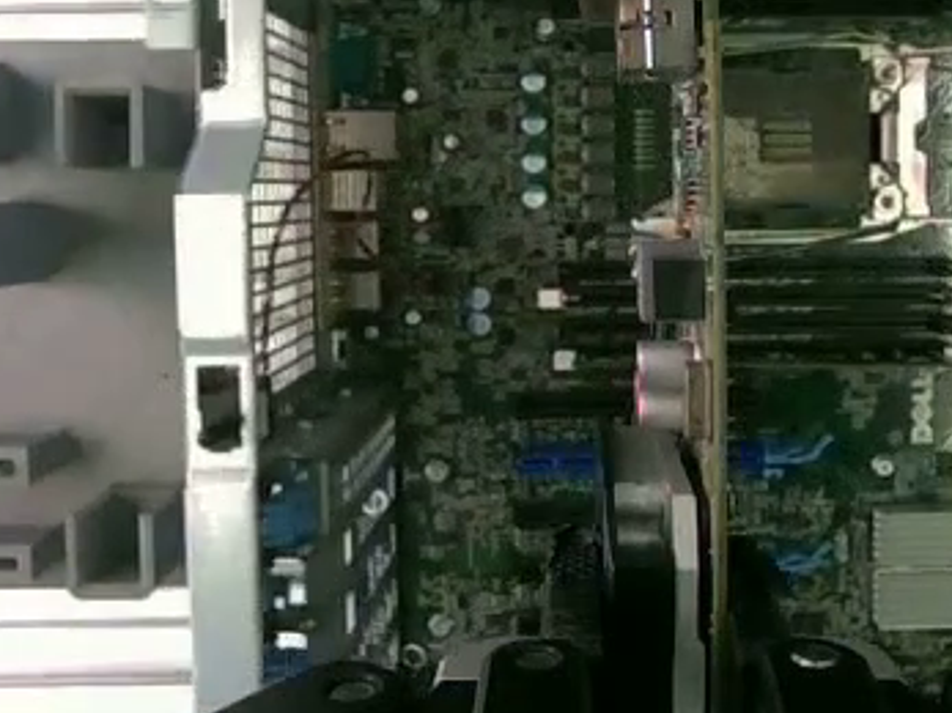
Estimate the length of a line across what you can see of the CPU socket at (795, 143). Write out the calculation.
Physical span ≈ 6.0 cm
Edge pixels: (795, 50), (795, 218)
Apparent span = 218 − 50 = 168 px
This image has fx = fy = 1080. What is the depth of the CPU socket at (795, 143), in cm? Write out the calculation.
Distance = focal length × physical span / apparent span = 1080 × 6.0 / 168 = 38.6 cm
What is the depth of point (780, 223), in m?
0.391
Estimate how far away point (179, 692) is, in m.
0.421
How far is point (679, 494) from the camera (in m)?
0.136
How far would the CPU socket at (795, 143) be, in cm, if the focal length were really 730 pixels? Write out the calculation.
Distance = focal length × physical span / apparent span = 730 × 6.0 / 168 = 26.1 cm
